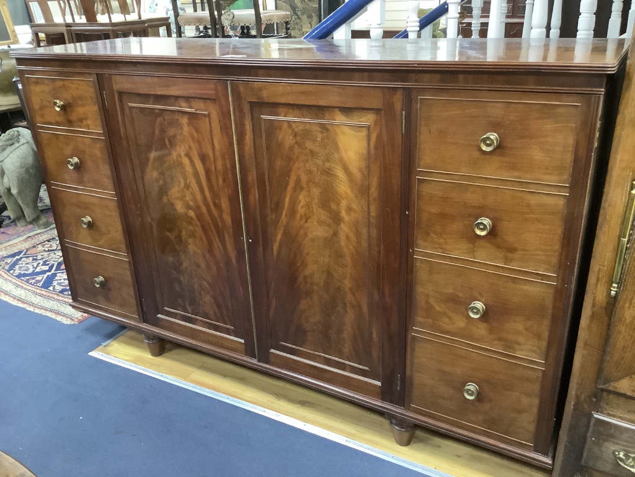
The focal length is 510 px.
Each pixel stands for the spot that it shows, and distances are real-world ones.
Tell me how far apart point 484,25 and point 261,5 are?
7.64 ft

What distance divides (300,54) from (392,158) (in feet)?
1.21

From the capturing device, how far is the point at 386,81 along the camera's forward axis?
1.11 metres

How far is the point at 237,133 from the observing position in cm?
135

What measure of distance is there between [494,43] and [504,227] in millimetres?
546

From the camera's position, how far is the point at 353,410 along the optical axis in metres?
1.60

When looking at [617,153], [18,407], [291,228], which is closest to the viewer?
[617,153]

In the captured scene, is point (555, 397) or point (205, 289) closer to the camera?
point (555, 397)

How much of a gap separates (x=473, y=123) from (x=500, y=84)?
91 millimetres

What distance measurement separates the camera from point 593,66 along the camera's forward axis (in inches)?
35.3

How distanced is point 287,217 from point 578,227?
0.70 m

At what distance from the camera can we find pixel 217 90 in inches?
52.4

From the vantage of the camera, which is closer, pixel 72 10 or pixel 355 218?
pixel 355 218

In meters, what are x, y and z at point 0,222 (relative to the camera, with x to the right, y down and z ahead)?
(-1.88, -0.10, 3.04)

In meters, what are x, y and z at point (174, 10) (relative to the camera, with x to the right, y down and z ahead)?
(-1.14, -1.82, 4.10)

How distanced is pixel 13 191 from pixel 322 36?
79.3 inches

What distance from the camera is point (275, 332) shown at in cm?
155

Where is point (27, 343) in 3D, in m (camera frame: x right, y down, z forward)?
(-1.11, 0.40, 1.96)

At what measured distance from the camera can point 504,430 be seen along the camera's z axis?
127cm

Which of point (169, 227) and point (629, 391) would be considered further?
point (169, 227)

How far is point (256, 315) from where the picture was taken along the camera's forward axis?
5.12ft

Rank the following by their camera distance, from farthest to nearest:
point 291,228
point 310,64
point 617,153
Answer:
point 291,228, point 310,64, point 617,153

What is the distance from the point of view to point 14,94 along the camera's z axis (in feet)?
12.3
